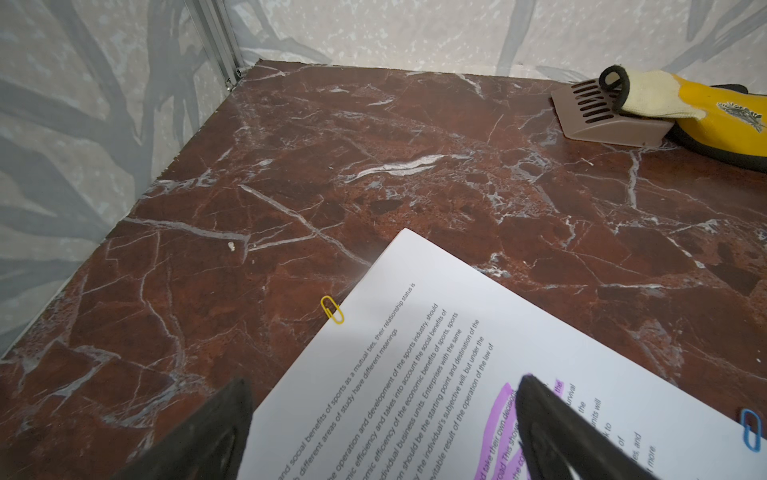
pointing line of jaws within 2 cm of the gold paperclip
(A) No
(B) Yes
(A) No
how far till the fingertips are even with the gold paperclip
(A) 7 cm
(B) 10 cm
(A) 7 cm
